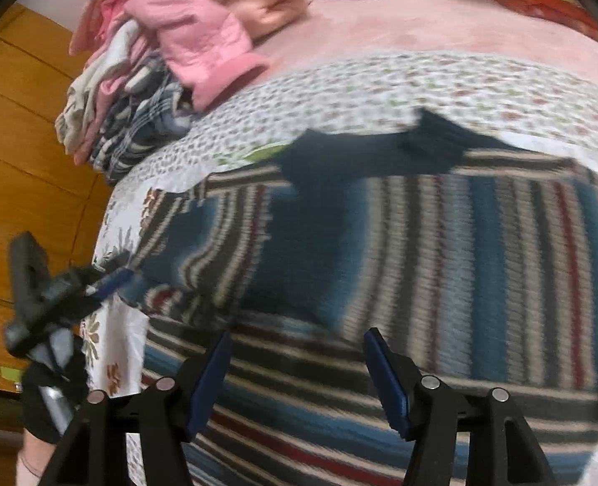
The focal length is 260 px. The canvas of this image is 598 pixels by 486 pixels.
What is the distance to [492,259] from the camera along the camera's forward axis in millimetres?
138

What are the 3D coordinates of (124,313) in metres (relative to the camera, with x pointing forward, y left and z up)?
(0.350, 0.298, -0.113)

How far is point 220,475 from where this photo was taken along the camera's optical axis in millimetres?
172

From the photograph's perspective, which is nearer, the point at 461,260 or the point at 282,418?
the point at 461,260

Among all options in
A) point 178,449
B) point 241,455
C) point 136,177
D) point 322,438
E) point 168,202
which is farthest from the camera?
point 136,177

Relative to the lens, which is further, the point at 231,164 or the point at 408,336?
the point at 231,164

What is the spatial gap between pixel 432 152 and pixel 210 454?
0.355m

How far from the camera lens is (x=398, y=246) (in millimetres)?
175

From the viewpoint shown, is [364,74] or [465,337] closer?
[465,337]

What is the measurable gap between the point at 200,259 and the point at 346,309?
17.9cm

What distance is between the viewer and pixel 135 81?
35.6 centimetres

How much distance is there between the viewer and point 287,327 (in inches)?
7.82

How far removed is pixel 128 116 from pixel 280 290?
50.8 cm

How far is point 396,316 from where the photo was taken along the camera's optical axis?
0.157m

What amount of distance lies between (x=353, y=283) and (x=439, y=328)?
7.0 cm

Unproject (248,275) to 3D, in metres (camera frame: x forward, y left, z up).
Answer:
(0.237, 0.048, -0.030)

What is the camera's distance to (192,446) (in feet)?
0.650

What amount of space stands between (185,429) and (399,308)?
0.146 metres

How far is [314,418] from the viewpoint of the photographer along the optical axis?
162 millimetres

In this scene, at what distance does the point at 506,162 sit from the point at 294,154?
0.203m

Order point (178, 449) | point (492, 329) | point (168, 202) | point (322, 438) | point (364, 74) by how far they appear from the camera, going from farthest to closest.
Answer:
point (168, 202), point (364, 74), point (322, 438), point (492, 329), point (178, 449)

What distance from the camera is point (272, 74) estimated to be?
373 millimetres

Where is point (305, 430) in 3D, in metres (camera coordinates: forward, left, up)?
(0.161, -0.005, -0.145)
